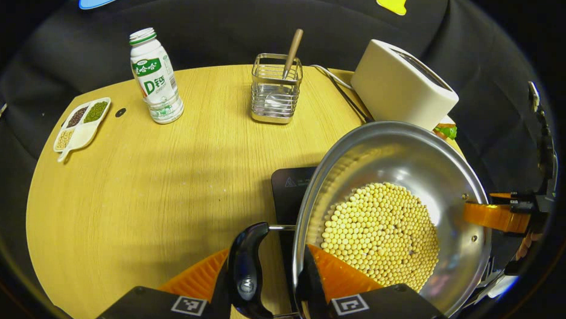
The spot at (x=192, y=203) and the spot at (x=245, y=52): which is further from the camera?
spot at (x=245, y=52)
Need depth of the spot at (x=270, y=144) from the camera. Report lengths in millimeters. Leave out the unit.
304
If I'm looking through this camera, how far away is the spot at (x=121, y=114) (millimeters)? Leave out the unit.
304
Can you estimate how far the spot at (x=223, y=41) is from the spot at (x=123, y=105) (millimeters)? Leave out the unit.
337
